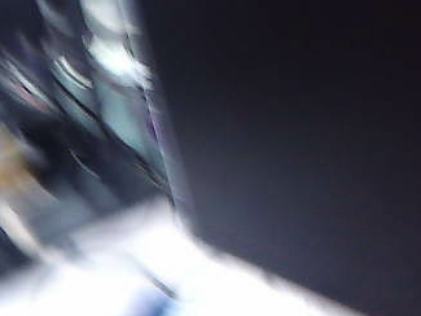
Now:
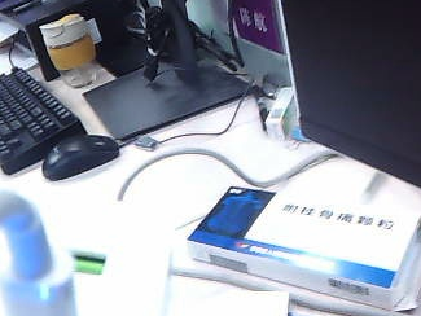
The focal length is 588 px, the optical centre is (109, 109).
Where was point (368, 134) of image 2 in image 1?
[240, 237]
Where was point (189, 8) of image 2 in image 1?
[111, 118]
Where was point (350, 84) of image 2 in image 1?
[220, 194]
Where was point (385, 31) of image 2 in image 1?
[237, 150]
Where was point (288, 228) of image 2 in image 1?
out of view
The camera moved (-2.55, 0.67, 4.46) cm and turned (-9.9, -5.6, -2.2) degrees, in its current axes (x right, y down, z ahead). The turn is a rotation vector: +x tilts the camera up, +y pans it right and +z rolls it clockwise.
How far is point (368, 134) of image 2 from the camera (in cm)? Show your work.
Same point in image 1: (240, 237)
Lens distortion: small
With the camera's turn undone = (240, 237) rotated by (9.9, 5.6, 2.2) degrees = (295, 141)
Parallax in x = 295 − 368 = -73 px
Pixels from centre = 295 − 109 = 186 px
Depth = (focal length × move right − pixels from centre × move ahead) ÷ parallax = (588 × (-2.55) − 186 × 4.46) ÷ (-73) = (-1499.4 − 829.56) ÷ (-73) = -2328.96 ÷ (-73) = 31.9 cm
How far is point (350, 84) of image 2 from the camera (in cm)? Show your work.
Same point in image 1: (220, 194)
Lens distortion: small
With the camera's turn undone = (220, 194) rotated by (9.9, 5.6, 2.2) degrees = (278, 98)
Parallax in x = 278 − 350 = -72 px
Pixels from centre = 278 − 109 = 169 px
Depth = (focal length × move right − pixels from centre × move ahead) ÷ parallax = (588 × (-2.55) − 169 × 4.46) ÷ (-72) = (-1499.4 − 753.74) ÷ (-72) = -2253.14 ÷ (-72) = 31.3 cm
